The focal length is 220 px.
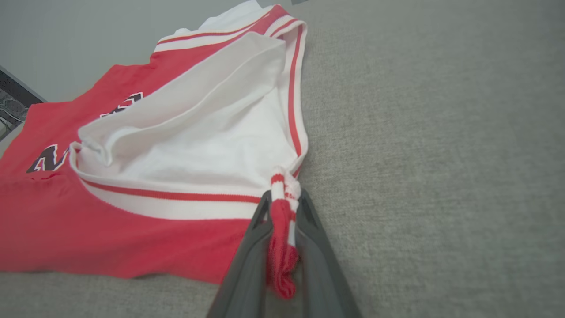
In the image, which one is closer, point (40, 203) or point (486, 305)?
point (486, 305)

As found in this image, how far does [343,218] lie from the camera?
0.09m

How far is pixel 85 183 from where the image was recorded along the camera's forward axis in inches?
4.87

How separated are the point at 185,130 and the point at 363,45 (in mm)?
129

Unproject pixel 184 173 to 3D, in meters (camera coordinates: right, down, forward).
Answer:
(-0.050, -0.001, 0.111)

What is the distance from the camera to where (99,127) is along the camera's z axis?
128 millimetres

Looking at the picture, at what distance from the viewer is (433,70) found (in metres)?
0.11

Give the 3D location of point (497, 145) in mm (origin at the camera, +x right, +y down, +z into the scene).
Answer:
(87, -13, 84)

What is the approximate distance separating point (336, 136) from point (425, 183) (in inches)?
1.78

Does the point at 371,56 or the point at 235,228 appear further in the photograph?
the point at 371,56

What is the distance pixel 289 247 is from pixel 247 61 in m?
0.11

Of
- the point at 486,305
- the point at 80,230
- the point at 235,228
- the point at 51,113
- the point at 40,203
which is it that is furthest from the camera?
the point at 51,113

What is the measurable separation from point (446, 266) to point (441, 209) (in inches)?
0.80

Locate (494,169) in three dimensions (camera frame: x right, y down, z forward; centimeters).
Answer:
(8.2, -0.2, 8.0)

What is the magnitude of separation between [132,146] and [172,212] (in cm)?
5.2

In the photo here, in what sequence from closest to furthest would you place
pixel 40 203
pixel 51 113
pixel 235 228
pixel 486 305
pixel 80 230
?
pixel 486 305
pixel 235 228
pixel 80 230
pixel 40 203
pixel 51 113

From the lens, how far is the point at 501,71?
0.333 ft

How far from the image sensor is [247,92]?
0.432 feet

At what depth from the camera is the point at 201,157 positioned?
116 mm

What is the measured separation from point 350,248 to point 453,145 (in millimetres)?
62

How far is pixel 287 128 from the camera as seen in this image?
0.12 meters

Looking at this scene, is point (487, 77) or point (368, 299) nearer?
point (368, 299)

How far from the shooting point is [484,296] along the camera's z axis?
0.211ft
